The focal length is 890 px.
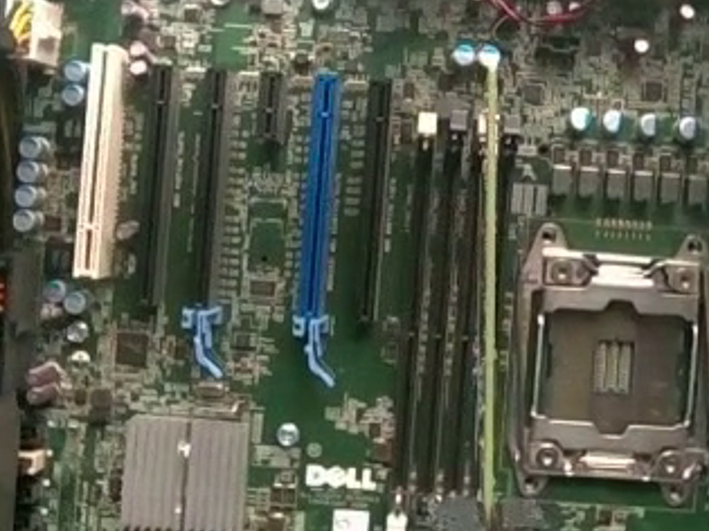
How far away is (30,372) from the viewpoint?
0.343 meters

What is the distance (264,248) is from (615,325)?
0.136 m

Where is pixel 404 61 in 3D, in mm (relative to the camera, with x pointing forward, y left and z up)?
(334, -19, 78)

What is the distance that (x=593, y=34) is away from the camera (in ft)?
1.072

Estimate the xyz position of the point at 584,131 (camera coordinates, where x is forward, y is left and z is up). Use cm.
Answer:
(32.9, -8.8, 5.1)

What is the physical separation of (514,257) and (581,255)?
0.025 meters

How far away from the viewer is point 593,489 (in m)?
0.338

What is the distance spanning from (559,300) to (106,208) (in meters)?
0.171

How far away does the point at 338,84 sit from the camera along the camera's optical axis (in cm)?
33.0

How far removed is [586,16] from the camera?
0.326m

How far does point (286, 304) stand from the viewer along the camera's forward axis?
0.343 metres

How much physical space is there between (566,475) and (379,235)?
115 millimetres

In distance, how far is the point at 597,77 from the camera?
0.328m

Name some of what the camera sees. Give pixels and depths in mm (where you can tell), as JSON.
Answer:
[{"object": "ram", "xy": [491, 293]}, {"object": "CPU socket", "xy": [615, 370], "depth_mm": 332}]

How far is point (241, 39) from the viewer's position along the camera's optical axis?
339mm
